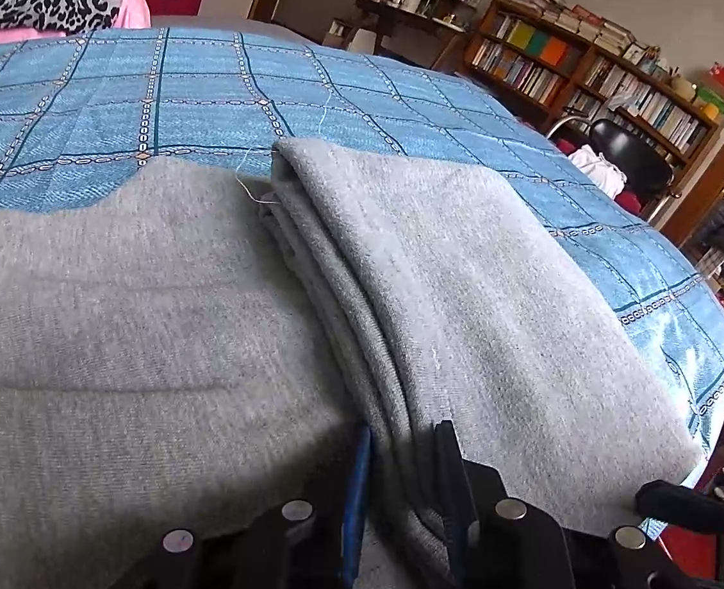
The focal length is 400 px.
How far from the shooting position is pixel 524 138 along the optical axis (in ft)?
2.244

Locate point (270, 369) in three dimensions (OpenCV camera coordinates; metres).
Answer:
(-0.032, 0.025, 0.130)

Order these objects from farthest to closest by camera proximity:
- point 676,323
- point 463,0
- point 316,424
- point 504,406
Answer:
point 463,0 > point 676,323 > point 504,406 > point 316,424

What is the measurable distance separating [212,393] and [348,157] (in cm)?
14.2

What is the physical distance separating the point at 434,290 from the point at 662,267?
451 millimetres

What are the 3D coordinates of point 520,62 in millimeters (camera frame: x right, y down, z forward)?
(949, -1501, 2040)

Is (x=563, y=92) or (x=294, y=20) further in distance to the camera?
(x=294, y=20)

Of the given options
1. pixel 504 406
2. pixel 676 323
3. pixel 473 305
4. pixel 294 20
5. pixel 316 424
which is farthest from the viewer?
pixel 294 20

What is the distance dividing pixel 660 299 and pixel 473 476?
408mm

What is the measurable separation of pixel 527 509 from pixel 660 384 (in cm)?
17.7

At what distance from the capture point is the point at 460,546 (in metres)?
0.066

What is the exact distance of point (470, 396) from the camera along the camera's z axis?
5.48 inches

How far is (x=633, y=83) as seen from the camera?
1512 millimetres

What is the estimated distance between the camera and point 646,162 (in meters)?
1.307

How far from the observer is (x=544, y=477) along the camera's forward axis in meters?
0.126

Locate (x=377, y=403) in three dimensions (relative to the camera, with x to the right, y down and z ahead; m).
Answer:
(0.005, 0.035, 0.123)

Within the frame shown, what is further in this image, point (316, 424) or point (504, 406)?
point (504, 406)

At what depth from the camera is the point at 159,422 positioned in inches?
3.82

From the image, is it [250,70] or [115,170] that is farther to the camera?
[250,70]

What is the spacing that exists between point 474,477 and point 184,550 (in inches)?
2.77

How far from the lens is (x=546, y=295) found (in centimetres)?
19.7

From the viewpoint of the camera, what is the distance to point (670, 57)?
1.317 metres

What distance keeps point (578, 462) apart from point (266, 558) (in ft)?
0.428
